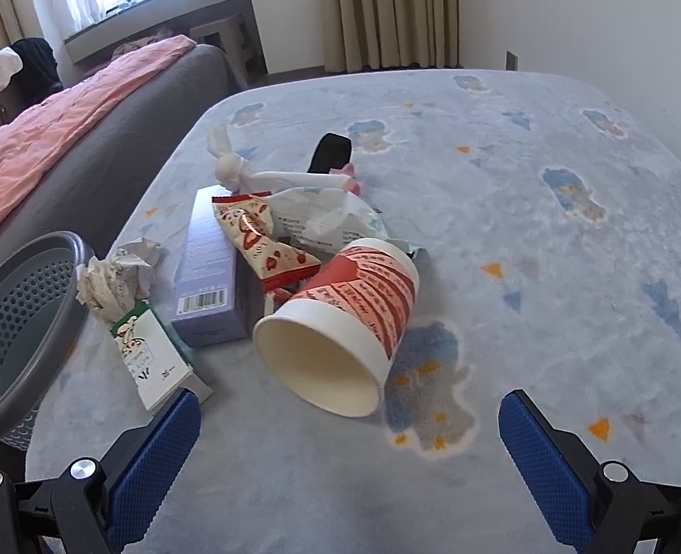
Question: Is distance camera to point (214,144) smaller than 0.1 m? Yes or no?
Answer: no

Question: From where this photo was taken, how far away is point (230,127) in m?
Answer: 0.478 m

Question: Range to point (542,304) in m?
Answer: 0.223 m

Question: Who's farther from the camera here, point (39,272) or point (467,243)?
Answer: point (39,272)

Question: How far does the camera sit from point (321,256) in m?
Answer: 0.240 m

